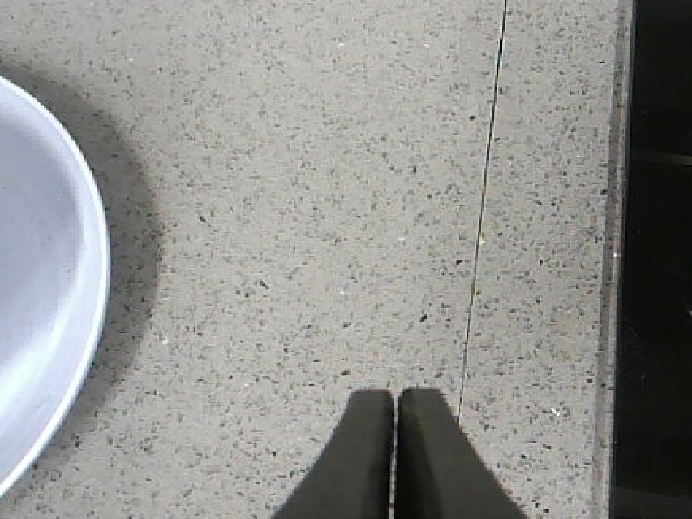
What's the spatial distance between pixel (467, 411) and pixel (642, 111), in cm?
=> 15.8 centimeters
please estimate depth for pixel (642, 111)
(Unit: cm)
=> 34.7 centimeters
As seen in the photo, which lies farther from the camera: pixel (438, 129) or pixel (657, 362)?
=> pixel (438, 129)
